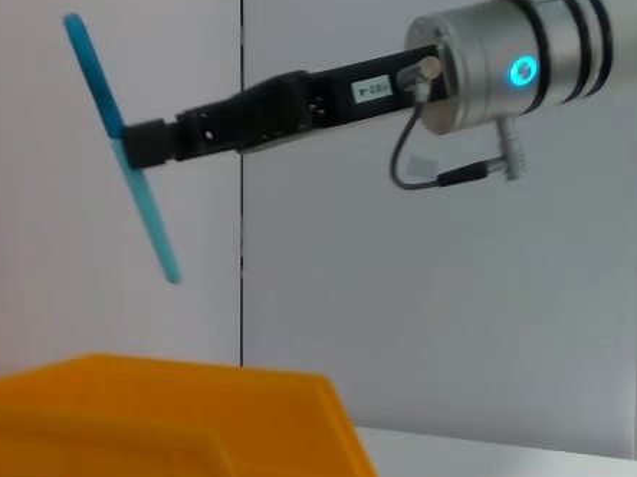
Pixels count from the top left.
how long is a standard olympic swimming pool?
50 metres

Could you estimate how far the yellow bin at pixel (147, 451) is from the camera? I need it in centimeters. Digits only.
43.5

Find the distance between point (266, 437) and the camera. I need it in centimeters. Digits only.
55.0

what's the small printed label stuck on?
the black gripper body

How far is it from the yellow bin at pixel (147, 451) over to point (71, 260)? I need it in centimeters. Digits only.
28.0

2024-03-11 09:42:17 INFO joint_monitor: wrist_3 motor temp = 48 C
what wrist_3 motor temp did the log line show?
The log shows a wrist_3 motor temp of 48 C.

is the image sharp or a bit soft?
It's a bit soft overall, with the nearest part in the foreground clearly blurred.

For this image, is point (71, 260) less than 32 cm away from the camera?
no

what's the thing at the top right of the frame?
It's the silver end of a robot arm with black bands and a glowing blue light.

